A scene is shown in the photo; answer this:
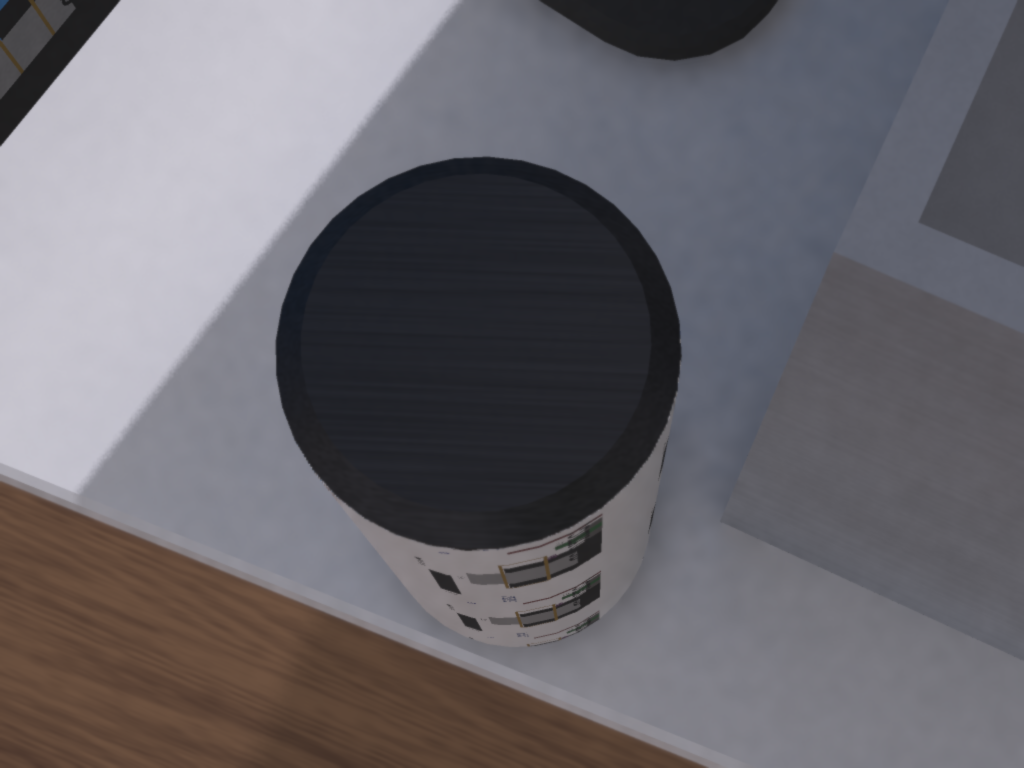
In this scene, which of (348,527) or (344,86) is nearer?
(348,527)

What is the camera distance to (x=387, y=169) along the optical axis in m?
0.371

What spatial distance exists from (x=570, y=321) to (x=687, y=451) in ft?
0.447

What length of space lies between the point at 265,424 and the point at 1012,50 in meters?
0.177

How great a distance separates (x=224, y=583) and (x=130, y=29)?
0.793 meters

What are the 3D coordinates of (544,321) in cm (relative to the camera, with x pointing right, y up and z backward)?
(0.4, 0.8, -22.1)

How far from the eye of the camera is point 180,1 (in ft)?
1.255

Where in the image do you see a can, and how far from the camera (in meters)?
[487,390], 0.219 meters

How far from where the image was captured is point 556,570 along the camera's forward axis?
249 millimetres

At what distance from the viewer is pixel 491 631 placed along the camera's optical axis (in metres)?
0.315

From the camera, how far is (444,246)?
22.4cm

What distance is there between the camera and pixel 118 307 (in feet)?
1.199

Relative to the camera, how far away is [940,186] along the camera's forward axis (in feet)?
1.184

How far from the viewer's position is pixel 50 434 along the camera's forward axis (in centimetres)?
35.9

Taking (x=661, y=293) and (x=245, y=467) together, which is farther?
(x=245, y=467)

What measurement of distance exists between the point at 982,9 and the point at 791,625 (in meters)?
0.177

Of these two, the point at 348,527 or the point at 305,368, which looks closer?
the point at 305,368

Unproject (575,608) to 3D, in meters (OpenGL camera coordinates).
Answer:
(0.011, -0.039, -0.301)
